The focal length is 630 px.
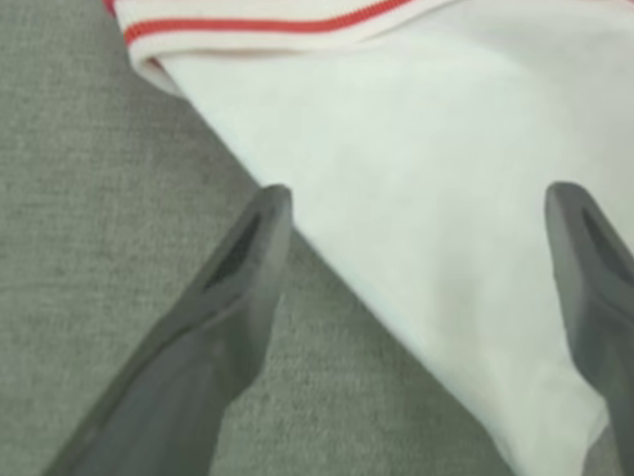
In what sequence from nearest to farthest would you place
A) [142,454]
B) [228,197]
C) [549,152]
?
[142,454]
[549,152]
[228,197]

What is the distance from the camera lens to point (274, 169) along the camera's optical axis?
0.138m

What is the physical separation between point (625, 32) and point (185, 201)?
11.9cm

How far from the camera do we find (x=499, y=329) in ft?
0.423

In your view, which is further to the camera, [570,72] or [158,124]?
[158,124]

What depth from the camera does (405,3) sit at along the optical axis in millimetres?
155

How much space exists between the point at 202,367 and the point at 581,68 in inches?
4.61

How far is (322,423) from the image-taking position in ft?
0.458

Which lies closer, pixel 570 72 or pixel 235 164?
pixel 570 72

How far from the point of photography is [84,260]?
15.2 cm

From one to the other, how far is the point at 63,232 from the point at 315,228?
6.3cm

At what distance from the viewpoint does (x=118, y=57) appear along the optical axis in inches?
7.24

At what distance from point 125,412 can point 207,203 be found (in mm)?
94

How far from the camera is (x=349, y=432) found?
139mm

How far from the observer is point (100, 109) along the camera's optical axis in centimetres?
17.4

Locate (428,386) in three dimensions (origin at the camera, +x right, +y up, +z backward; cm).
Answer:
(2.6, -3.4, -14.5)

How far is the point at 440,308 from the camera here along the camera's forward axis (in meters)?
0.129

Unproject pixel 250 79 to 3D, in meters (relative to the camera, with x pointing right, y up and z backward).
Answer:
(-0.015, 0.037, -0.146)

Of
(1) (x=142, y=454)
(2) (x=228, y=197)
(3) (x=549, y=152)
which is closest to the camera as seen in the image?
(1) (x=142, y=454)

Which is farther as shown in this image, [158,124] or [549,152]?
[158,124]

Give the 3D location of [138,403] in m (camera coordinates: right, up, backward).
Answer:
(-0.019, -0.018, -0.073)

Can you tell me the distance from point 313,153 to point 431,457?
0.072 metres

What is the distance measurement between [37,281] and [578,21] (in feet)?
0.470
